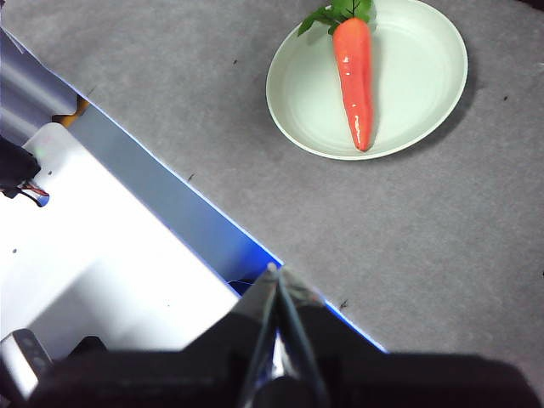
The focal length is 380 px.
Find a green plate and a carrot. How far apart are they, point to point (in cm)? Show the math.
Green plate: at (416, 84), depth ≈ 38.7 cm
Carrot: at (355, 76), depth ≈ 37.7 cm
Gap in the image plane ≈ 6.4 cm
Depth gap = 38.7 - 37.7 = 1.0 cm
Straight-line distance = √(gap in the image plane² + depth gap²) = √(6.4² + 1.0²) = 6.5 cm
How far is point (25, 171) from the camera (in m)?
0.534
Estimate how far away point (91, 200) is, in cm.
48.9
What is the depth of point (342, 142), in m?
0.389
